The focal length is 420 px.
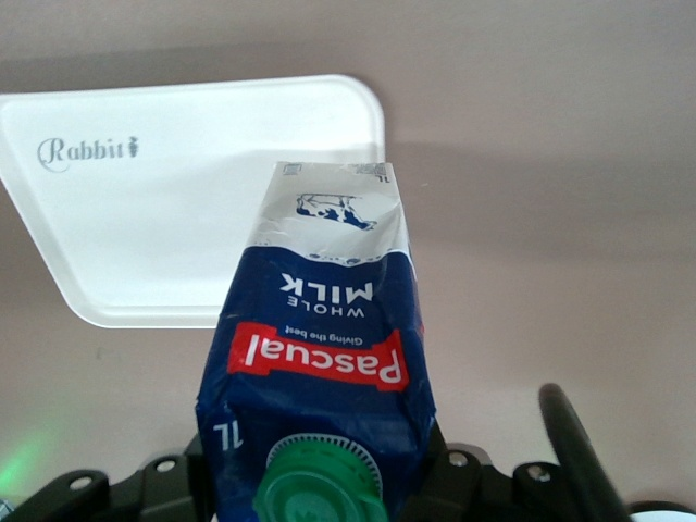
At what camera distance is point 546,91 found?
0.286 m

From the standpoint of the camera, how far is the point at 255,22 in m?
0.273

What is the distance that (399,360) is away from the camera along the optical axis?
5.29 inches

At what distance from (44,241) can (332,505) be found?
377 mm

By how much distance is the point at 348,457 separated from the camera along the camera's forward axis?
0.114 m

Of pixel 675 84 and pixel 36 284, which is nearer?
pixel 675 84

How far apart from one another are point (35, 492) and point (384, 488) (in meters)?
0.746

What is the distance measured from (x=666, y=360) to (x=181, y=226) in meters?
0.472

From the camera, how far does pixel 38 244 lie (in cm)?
36.6

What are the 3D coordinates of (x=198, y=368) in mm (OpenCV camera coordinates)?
(-164, 114, 452)

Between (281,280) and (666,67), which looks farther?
(666,67)

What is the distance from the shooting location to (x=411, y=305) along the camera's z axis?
0.156 metres

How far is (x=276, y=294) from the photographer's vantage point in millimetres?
154

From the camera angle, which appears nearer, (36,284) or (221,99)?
(221,99)

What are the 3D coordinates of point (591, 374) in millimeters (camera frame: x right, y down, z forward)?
(244, 114, 423)

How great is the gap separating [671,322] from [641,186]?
15.0 cm

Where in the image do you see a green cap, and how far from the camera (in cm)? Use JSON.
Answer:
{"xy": [318, 493], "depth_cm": 11.0}

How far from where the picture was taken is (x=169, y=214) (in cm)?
34.8
